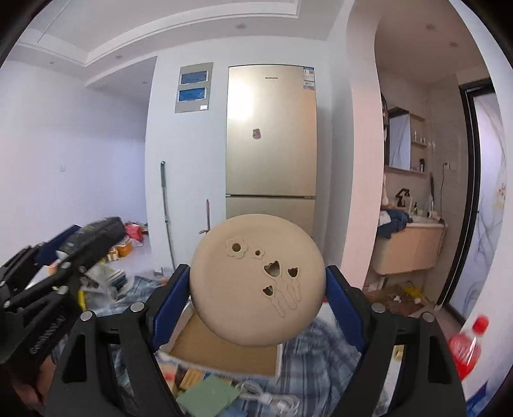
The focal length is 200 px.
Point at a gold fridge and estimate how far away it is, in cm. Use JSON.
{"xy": [271, 141], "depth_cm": 104.6}
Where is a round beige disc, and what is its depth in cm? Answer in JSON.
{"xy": [256, 279], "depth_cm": 10.2}
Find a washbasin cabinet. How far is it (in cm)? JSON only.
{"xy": [407, 247], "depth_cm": 116.7}
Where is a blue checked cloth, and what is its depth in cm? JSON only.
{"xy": [320, 346], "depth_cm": 35.3}
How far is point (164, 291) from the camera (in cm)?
8.4
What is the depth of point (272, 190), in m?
1.104
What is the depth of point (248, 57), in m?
1.369
